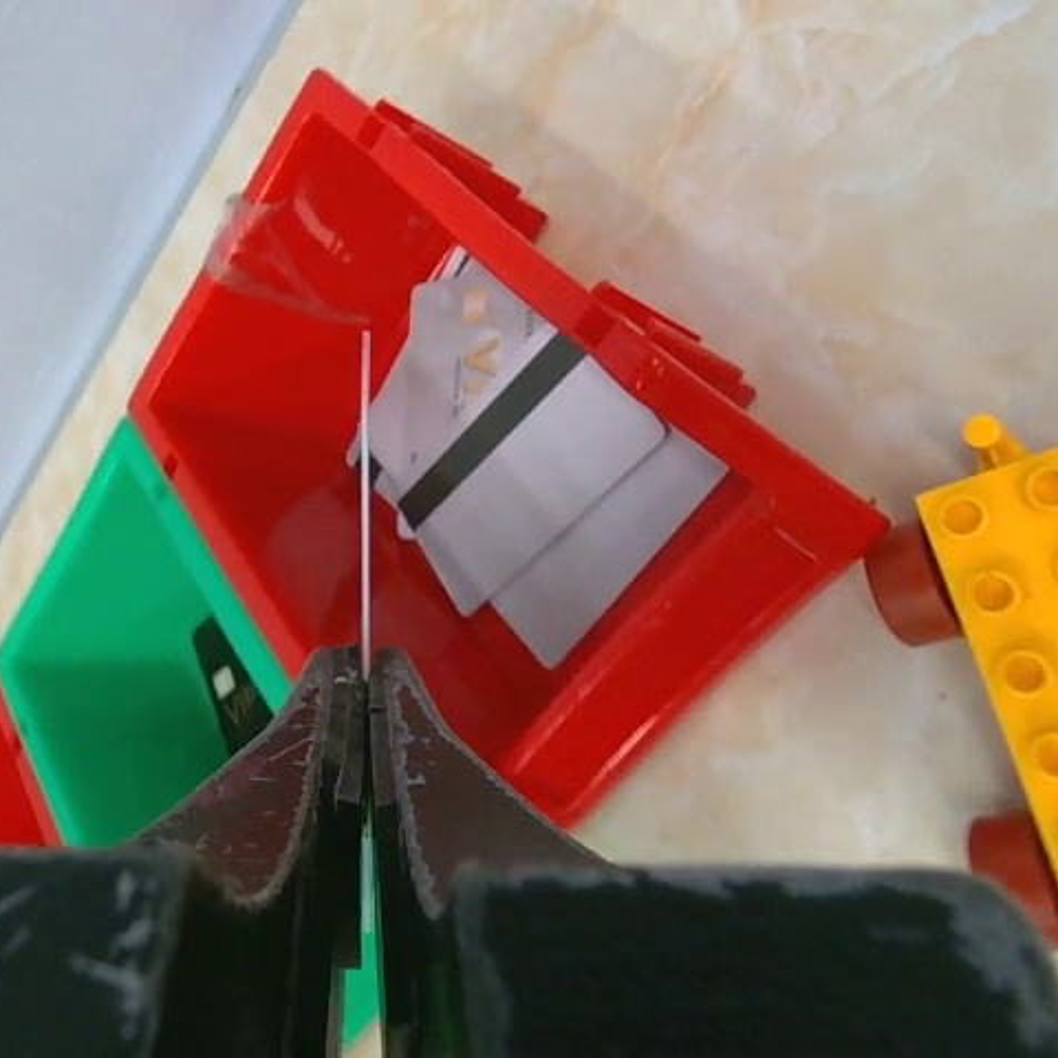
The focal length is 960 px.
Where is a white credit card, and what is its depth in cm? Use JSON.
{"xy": [567, 585], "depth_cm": 27.8}
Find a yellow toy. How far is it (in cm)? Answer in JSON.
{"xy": [1017, 567], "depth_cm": 18.4}
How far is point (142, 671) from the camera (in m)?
0.378
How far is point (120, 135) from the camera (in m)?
0.410
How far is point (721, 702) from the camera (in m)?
0.251
